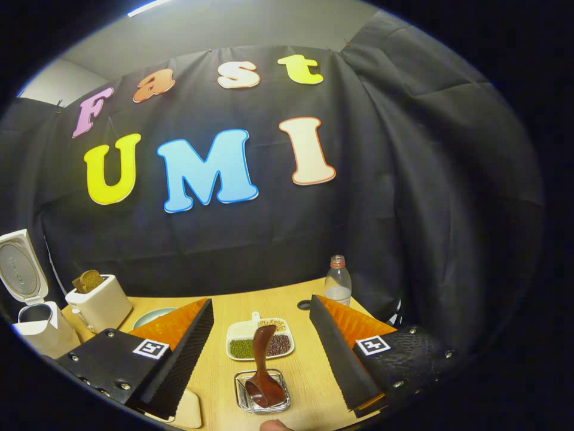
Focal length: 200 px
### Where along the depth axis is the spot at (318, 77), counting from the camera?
717 mm

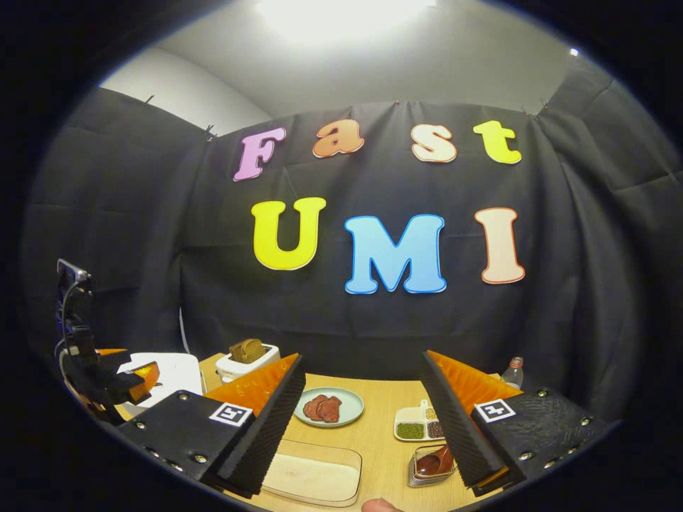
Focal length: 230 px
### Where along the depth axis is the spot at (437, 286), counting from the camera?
705 mm

